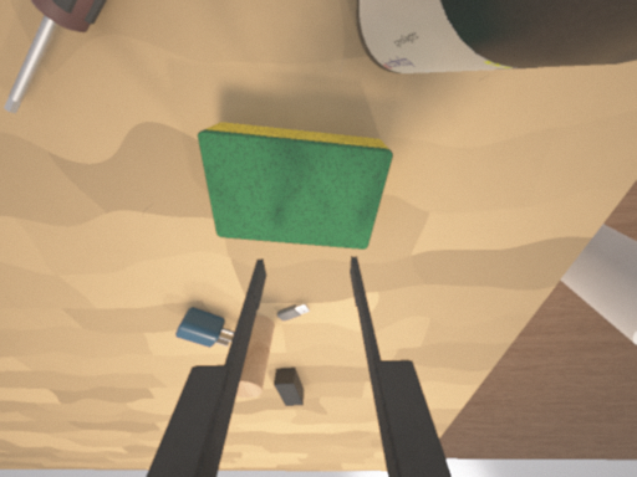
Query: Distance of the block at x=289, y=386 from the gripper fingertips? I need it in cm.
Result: 26.9 cm
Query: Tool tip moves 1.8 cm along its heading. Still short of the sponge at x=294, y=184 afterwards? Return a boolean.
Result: true
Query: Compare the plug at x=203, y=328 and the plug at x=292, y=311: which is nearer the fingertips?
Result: the plug at x=292, y=311
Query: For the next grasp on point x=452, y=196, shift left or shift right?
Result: right
